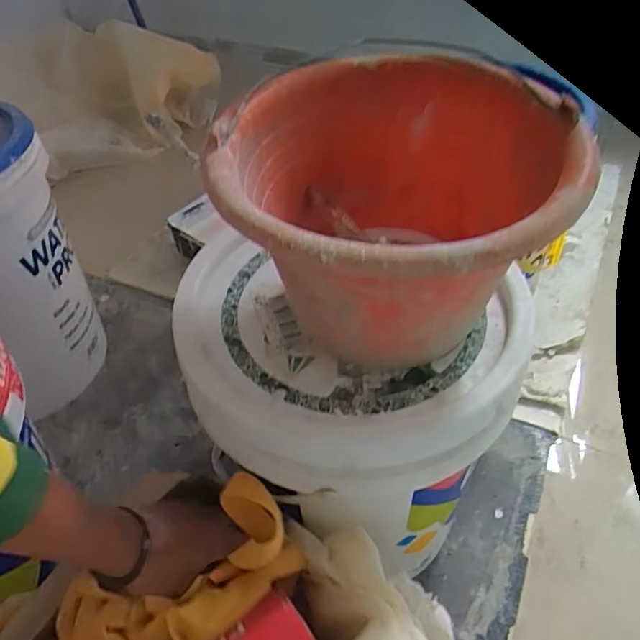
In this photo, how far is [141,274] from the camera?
105.2 cm

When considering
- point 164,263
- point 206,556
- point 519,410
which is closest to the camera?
point 206,556

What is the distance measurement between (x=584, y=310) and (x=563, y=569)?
0.455 meters

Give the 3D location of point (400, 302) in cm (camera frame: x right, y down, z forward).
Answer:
(5.1, -1.1, 34.8)

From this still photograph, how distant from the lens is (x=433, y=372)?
17.11 inches

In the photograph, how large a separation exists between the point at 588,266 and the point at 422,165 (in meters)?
0.687

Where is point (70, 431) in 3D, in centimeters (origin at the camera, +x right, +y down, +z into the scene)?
(-37.0, 16.5, 81.9)

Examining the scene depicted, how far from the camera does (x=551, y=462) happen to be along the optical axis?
0.753 metres

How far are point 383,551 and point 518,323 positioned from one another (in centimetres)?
25.6

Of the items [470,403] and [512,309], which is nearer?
[470,403]

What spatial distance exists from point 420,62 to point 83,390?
67.8 cm

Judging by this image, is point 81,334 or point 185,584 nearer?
point 185,584

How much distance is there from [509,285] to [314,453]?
8.41 inches

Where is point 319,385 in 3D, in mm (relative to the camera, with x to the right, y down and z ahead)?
(0, 51, 430)

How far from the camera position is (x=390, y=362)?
0.432 metres

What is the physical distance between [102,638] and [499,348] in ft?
1.209

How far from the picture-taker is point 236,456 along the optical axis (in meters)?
0.429

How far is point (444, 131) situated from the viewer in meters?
0.471

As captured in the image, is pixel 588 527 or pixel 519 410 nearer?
pixel 588 527

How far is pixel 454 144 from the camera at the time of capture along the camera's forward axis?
47.7cm

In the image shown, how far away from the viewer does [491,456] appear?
2.484 ft

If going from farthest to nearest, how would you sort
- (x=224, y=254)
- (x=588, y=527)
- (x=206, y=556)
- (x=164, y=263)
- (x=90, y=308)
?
(x=164, y=263) > (x=90, y=308) > (x=588, y=527) > (x=224, y=254) > (x=206, y=556)

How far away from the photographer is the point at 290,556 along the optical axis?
44.9 centimetres
